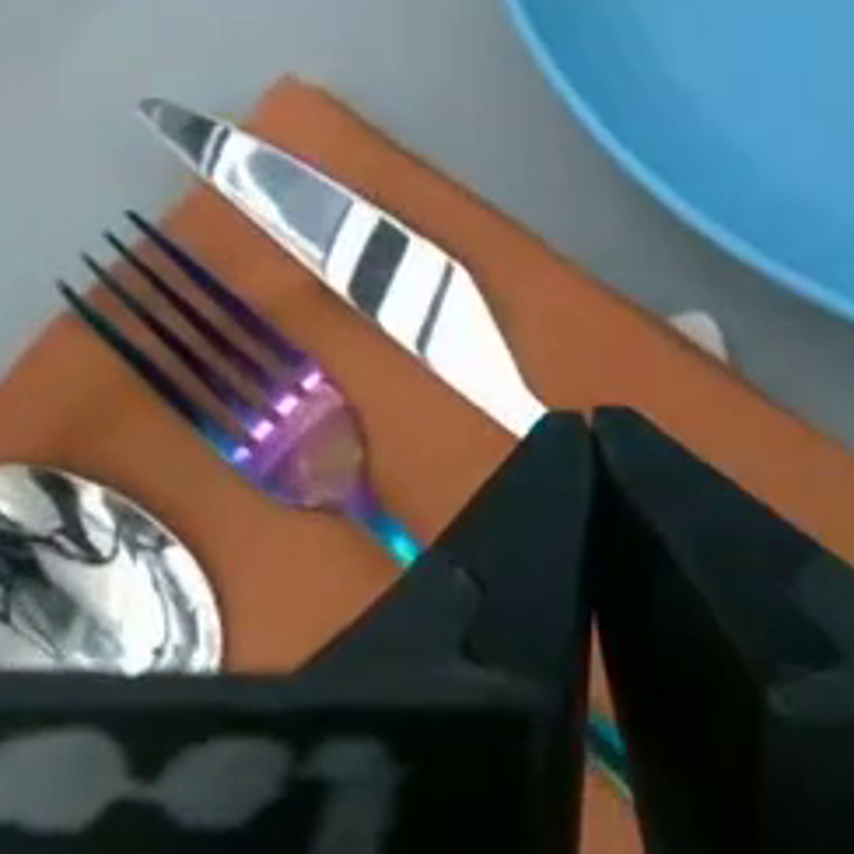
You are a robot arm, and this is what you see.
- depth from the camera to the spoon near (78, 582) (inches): 8.1
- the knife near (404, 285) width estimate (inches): 0.7
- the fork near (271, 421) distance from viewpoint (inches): 8.4
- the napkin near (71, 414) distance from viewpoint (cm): 22.6
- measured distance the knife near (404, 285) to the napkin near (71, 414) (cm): 7.2
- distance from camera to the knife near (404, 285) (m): 0.221
